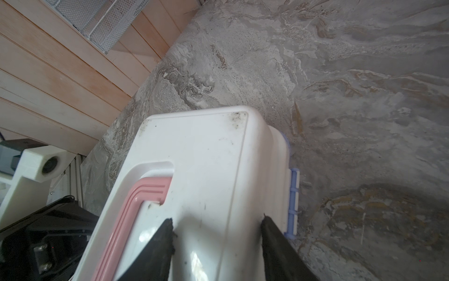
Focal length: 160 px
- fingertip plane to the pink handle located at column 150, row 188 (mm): 35
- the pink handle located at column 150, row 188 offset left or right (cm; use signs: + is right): -5
